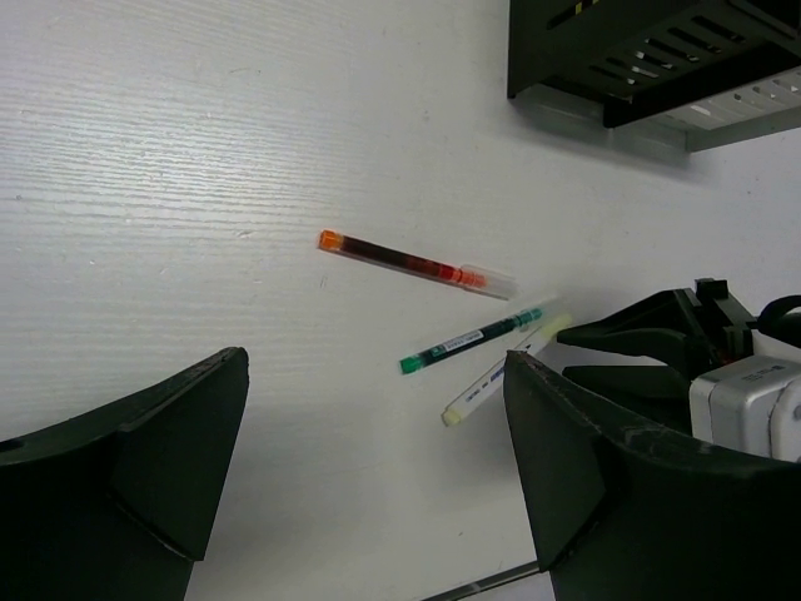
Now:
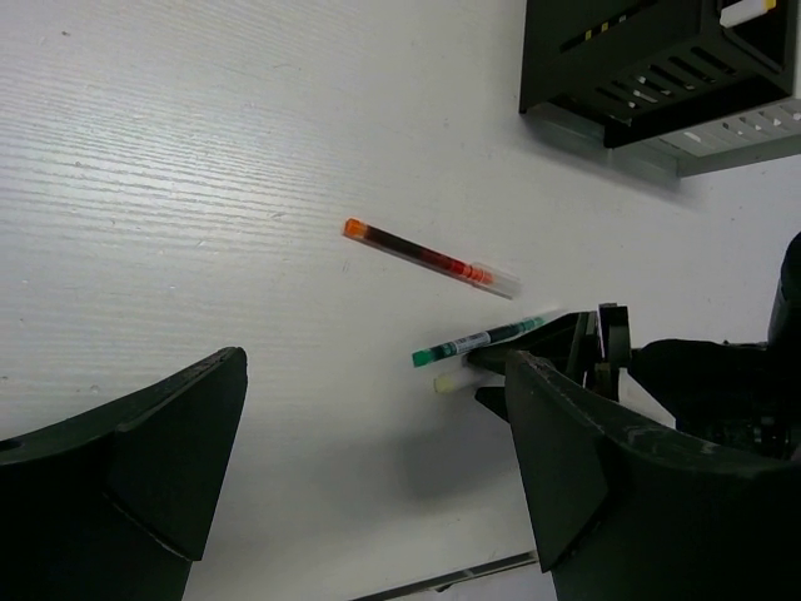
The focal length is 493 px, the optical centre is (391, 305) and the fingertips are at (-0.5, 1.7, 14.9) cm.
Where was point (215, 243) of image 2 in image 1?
[178, 269]
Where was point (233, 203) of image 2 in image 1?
[194, 224]
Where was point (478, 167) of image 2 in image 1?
[465, 161]
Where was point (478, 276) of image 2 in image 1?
[470, 279]
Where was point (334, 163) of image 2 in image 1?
[305, 171]
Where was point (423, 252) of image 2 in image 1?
[407, 259]
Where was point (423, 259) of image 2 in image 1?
[408, 267]
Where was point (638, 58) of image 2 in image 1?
[635, 31]
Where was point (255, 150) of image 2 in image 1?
[216, 165]
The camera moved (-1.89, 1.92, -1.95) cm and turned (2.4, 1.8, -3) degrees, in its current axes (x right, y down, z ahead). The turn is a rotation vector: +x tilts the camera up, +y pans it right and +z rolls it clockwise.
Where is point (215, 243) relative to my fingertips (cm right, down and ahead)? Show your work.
In image 1: (178, 269)
Lens distortion: small
Corrected for the turn = (178, 269) rotated by (-2.4, -1.8, 3) degrees = (162, 278)
Parallax in x = 162 - 215 = -53 px
Pixels from centre = 162 - 391 = -229 px
Depth = (focal length · move right - pixels from centre · move ahead) / parallax = (493 · (-1.89) - (-229) · (-1.95)) / (-53) = (-931.77 - 446.55) / (-53) = -1378.32 / (-53) = 26.0 cm
Right of the camera = (x - centre x) · depth / focal length = (215 - 391) · 26.0 / 493 = -9.3 cm
Down from the camera = (y - centre y) · depth / focal length = (243 - 305) · 26.0 / 493 = -3.3 cm
Offset = (right, down, depth) - fingertips = (-9.3, -3.3, 26.0) - (-0.5, 1.7, 14.9) = (-8.8, -5.0, 11.1) cm
Is that point where the fingertips would close? no
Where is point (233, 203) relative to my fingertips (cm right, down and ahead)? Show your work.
In image 1: (194, 224)
Lens distortion: small
Corrected for the turn = (194, 224) rotated by (-2.4, -1.8, 3) degrees = (181, 234)
Parallax in x = 181 - 233 = -52 px
Pixels from centre = 181 - 391 = -210 px
Depth = (focal length · move right - pixels from centre · move ahead) / parallax = (493 · (-1.89) - (-210) · (-1.95)) / (-52) = (-931.77 - 409.5) / (-52) = -1341.27 / (-52) = 25.8 cm
Right of the camera = (x - centre x) · depth / focal length = (233 - 391) · 25.8 / 493 = -8.3 cm
Down from the camera = (y - centre y) · depth / focal length = (203 - 305) · 25.8 / 493 = -5.3 cm
Offset = (right, down, depth) - fingertips = (-8.3, -5.3, 25.8) - (-0.5, 1.7, 14.9) = (-7.8, -7.0, 10.9) cm
Is that point where the fingertips would close? no
